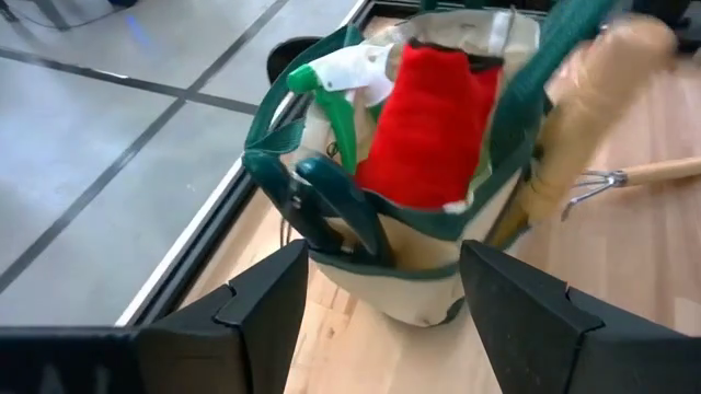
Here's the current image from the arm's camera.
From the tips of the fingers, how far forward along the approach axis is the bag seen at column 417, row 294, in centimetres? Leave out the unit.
6.7
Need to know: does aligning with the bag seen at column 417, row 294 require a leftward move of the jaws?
no
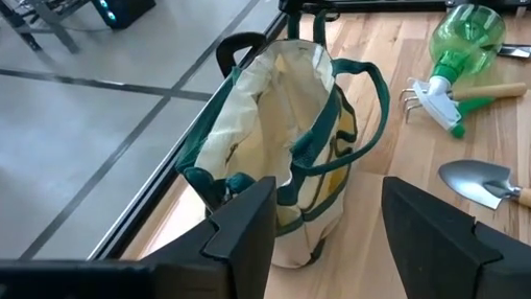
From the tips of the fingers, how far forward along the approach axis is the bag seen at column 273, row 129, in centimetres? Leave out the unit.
28.8
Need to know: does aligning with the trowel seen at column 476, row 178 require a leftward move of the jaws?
no
